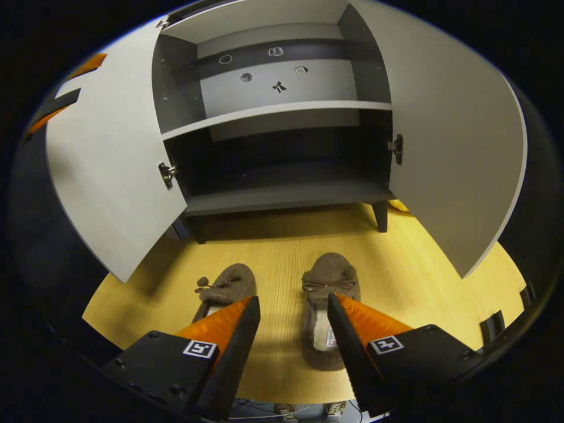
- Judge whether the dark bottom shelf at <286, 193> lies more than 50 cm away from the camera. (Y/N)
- N
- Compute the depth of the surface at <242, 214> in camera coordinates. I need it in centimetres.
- That's 58.2 cm.
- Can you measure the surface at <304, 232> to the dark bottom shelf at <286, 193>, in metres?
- 0.136 m
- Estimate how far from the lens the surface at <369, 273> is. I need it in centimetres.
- The surface at <369, 273> sits about 31.4 cm away.
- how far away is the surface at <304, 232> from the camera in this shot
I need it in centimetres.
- 46.3 cm, roughly.
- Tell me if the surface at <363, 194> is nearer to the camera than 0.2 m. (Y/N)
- N
